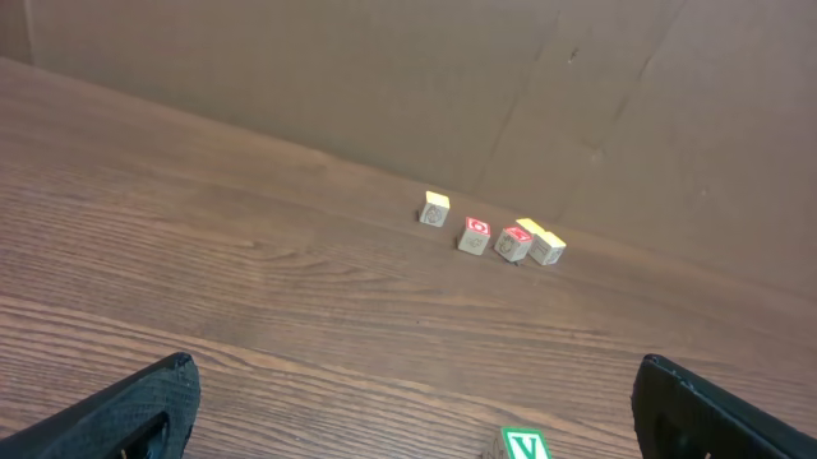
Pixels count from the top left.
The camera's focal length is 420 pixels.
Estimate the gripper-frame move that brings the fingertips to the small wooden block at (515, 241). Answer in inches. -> 4.9 to the right / 6.2 down / 14.5 forward
